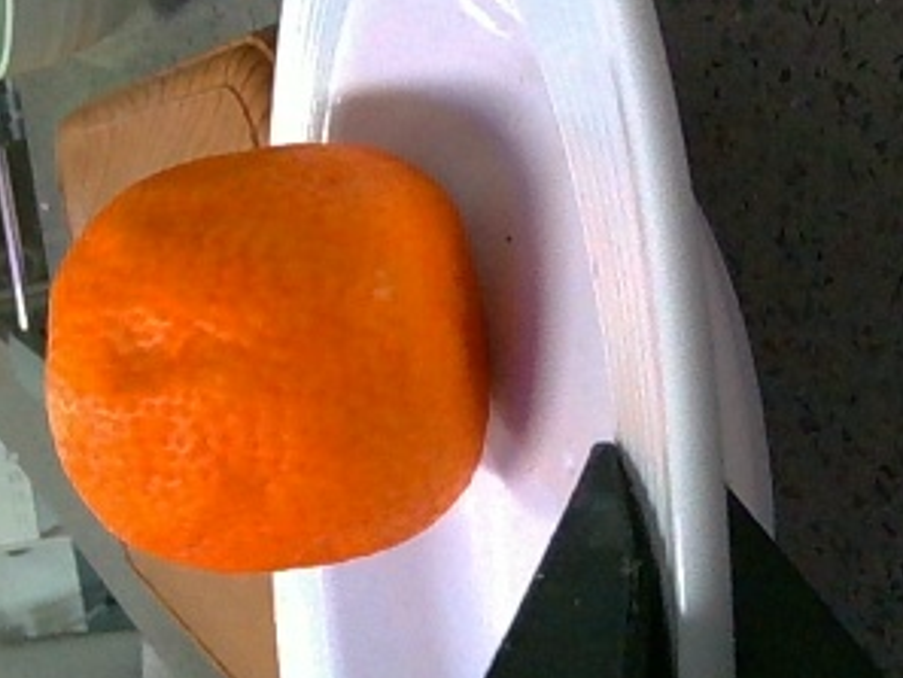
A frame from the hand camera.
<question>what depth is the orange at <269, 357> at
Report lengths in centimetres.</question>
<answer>16</answer>
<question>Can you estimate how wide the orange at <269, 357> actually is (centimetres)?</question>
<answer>6</answer>
